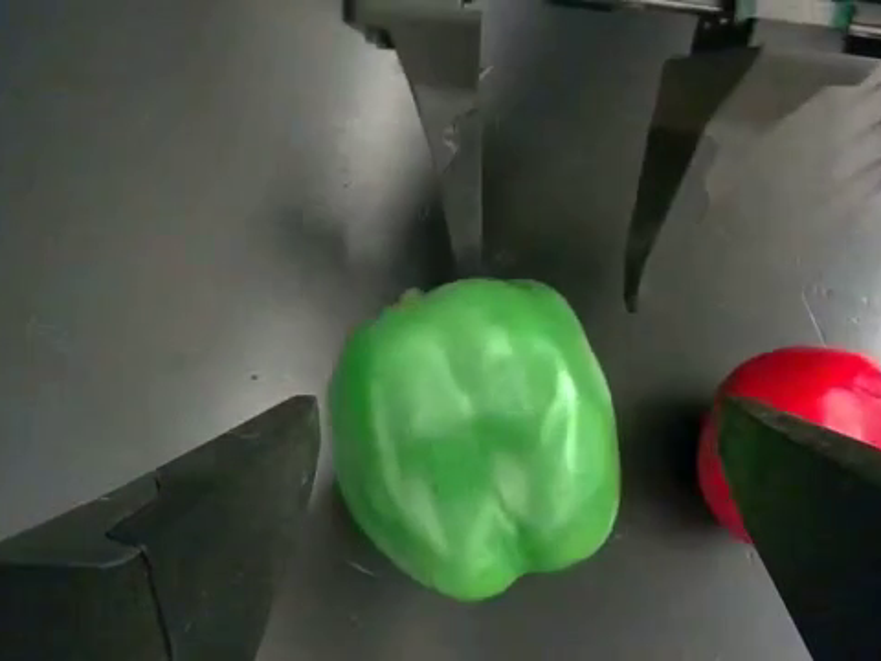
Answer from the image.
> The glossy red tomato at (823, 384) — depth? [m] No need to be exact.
Roughly 0.17 metres from the viewpoint.
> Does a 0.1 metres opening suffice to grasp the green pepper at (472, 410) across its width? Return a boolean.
true
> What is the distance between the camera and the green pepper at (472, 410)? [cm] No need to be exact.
It's about 14 centimetres away.
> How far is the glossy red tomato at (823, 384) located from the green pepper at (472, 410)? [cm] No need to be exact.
About 11 centimetres.
